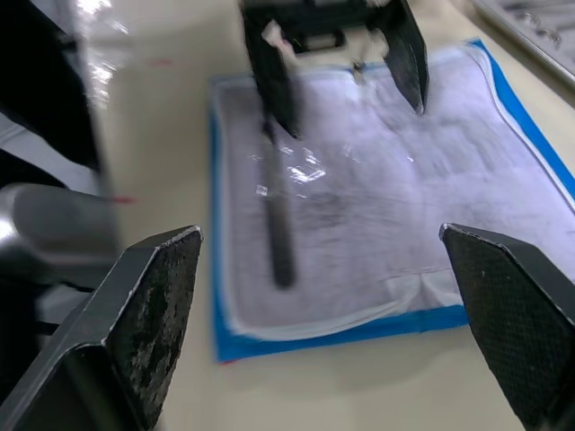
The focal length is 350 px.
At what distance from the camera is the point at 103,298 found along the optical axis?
0.060 meters

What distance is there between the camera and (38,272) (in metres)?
0.292

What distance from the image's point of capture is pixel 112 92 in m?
0.227

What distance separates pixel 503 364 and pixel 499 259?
0.073 ft

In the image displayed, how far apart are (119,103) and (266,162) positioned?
4.32 inches

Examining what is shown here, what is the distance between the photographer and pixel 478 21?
25.8cm

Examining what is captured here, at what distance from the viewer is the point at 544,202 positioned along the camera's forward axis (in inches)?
6.62

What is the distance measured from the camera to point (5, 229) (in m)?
0.268

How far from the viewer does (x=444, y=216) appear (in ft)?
0.545

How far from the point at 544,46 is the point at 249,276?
10.23 inches

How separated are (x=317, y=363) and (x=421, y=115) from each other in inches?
5.80

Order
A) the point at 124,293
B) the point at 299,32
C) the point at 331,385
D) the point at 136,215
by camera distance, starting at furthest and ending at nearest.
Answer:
1. the point at 299,32
2. the point at 136,215
3. the point at 331,385
4. the point at 124,293

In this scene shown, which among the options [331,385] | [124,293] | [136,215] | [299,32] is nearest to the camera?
[124,293]

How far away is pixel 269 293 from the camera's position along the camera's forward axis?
151 millimetres

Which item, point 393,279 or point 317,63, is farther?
point 317,63

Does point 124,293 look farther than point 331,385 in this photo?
No

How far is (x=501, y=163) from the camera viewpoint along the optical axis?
0.181m

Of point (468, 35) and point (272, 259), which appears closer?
point (272, 259)

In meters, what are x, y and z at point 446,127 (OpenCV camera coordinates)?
(0.089, -0.048, 0.196)

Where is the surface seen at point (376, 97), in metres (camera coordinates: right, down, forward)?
(0.054, -0.070, 0.211)

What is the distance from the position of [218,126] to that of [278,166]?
46 mm

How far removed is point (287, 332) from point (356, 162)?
0.094 metres

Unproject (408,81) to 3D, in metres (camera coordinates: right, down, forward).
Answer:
(0.072, -0.079, 0.208)
